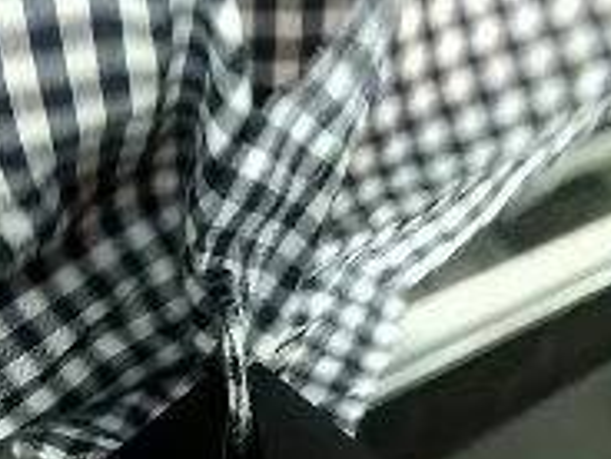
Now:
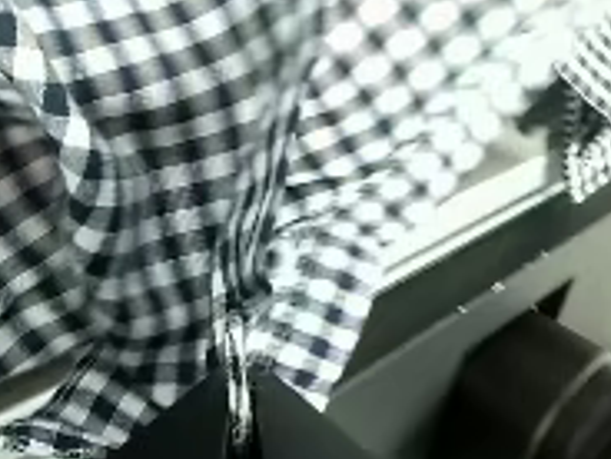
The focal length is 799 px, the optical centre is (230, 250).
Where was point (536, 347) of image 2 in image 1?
out of view
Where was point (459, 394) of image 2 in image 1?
out of view
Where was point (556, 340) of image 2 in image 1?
out of view
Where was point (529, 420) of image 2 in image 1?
out of view
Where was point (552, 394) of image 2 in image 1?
out of view
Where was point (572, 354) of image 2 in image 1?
out of view
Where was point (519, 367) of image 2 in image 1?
out of view
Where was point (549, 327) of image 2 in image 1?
out of view
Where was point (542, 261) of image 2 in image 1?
out of view
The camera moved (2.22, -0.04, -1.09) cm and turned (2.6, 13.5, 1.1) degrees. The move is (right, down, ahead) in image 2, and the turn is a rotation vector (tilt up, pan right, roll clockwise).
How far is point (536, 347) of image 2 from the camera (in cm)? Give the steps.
In image 1: out of view, so can't triangulate
Depth by eye ≈ 45.9 cm
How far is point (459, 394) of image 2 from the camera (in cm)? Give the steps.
In image 1: out of view, so can't triangulate
Depth by eye ≈ 46.0 cm
